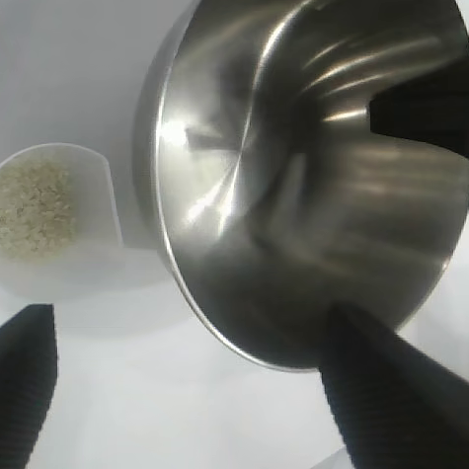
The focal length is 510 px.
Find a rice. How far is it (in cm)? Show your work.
Location: (25, 217)
Edge pixels: (23, 261), (31, 156)
Size in pixels = sqrt((31 - 23)^2 + (261 - 156)^2) = 105 px
Physical size ≈ 6.2 cm
Distance from the camera = focal length * physical size / size in pixels = 510 * 6.2 / 105 = 30.1 cm
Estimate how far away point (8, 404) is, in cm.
9.5
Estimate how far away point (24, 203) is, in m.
0.295
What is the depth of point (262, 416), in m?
0.399
